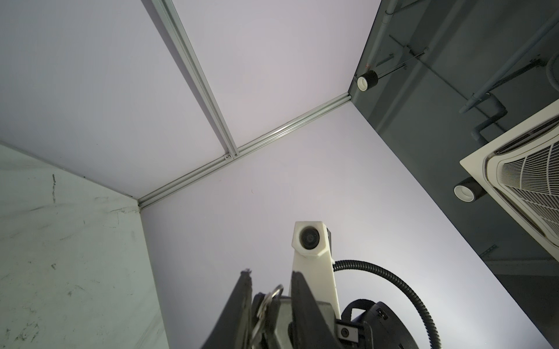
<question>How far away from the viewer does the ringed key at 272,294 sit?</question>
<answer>11.5 centimeters.</answer>
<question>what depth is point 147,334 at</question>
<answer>Around 49.1 centimeters.</answer>
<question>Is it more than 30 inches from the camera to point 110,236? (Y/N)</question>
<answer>N</answer>
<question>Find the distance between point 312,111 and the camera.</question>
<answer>Estimated at 83.6 centimeters.</answer>
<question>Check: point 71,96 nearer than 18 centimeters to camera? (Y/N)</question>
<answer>N</answer>
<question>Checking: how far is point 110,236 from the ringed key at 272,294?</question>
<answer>approx 60.0 centimeters</answer>
